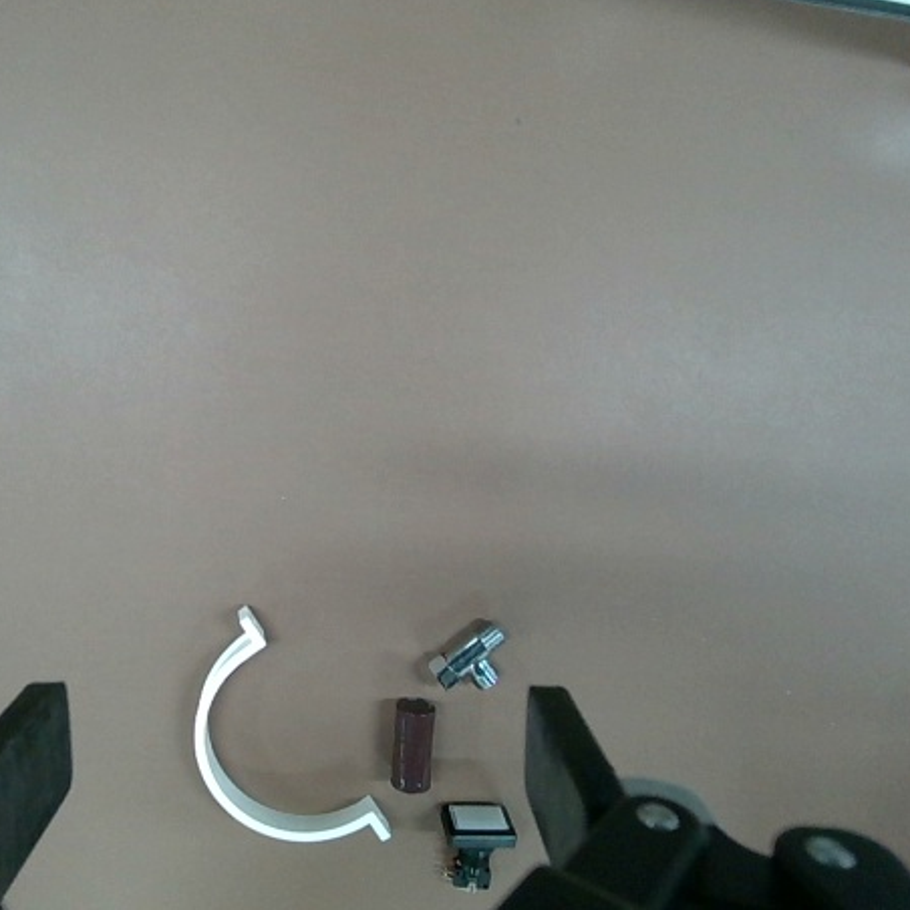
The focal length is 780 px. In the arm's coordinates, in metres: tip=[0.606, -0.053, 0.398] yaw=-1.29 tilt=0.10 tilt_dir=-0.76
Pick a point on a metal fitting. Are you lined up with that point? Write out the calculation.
Metal fitting: pixel (464, 659)
Going straight down, the gripper lands at: (283, 503)
Gap right in the picture ≈ 0.128 m
Gap up in the picture ≈ -0.116 m
Picture right, in the arm's axes = (cos(yaw), sin(yaw)) = (cos(-1.29), sin(-1.29)) = (0.277, -0.961)
Picture up, in the arm's axes = (-sin(yaw), cos(yaw)) = (0.961, 0.277)
Move = gap right × picture right + gap up × picture up = 0.128 × (0.277, -0.961) + (-0.116) × (0.961, 0.277) = (-0.076, -0.155) m
Target = tip + move = (0.606, -0.053) + (-0.076, -0.155) = (0.530, -0.208) m
Length of the move = √((-0.076)² + (-0.155)²) = 0.173 m
Lined up (within 0.02 m)? 0.173 ≥ 0.02, so no
